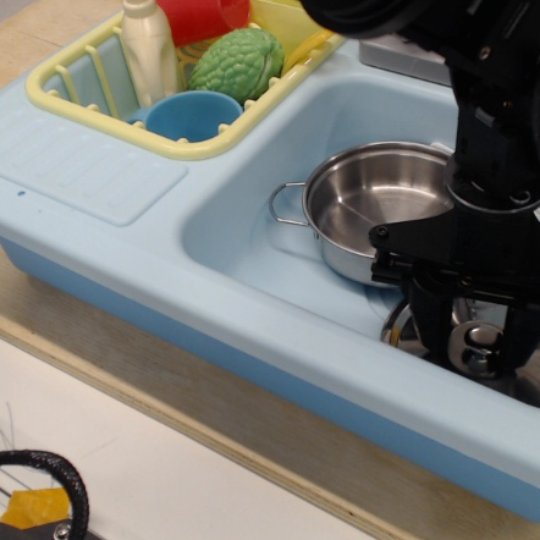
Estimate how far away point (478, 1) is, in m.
0.20
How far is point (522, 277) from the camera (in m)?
0.30
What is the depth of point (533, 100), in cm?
22.5
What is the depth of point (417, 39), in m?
0.20
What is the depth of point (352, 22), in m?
0.18
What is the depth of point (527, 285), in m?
0.32
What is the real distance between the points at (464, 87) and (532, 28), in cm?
5.9
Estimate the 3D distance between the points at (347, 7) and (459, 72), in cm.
9.8
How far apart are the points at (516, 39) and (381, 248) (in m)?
0.13
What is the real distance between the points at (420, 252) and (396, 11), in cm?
14.4
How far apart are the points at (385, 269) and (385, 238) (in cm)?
1.8
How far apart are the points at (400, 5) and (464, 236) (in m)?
0.13
